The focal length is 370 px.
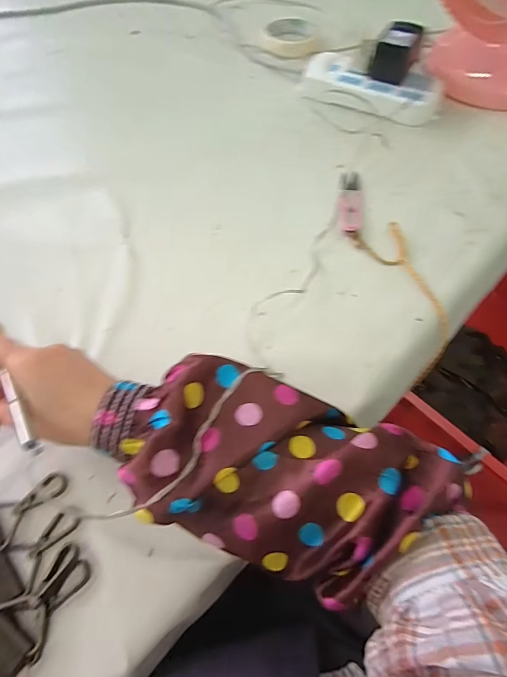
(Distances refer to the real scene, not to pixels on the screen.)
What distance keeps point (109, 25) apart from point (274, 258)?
0.59 meters

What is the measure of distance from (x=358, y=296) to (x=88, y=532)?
1.048 feet

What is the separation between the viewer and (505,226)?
15.95 inches

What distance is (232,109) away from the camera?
21.11 inches

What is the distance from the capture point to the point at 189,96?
561 mm

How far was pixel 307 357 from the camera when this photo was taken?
1.152 feet

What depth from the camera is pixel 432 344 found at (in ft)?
1.18

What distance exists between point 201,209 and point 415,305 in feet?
0.86

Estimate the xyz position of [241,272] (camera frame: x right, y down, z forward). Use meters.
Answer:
(-0.013, -0.070, 0.395)

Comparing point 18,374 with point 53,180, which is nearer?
point 18,374

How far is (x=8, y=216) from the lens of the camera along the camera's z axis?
0.47 metres

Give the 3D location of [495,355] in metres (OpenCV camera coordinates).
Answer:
(0.673, 0.048, 1.034)

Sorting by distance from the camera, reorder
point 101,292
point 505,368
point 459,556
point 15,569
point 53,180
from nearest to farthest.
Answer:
point 459,556, point 15,569, point 101,292, point 53,180, point 505,368

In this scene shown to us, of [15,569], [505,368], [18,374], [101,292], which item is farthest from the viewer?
[505,368]

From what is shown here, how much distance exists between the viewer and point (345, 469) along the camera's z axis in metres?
0.24

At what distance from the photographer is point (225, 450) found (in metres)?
0.25

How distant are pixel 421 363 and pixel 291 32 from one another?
1.915 feet

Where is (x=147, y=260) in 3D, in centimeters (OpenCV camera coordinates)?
(-11.8, -8.6, 41.2)

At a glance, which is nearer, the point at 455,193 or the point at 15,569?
the point at 15,569

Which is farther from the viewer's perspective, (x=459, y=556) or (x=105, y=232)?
(x=105, y=232)

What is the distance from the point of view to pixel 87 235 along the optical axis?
443 mm

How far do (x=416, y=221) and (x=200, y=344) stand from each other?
10.77 inches

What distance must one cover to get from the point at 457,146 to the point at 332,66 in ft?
0.68
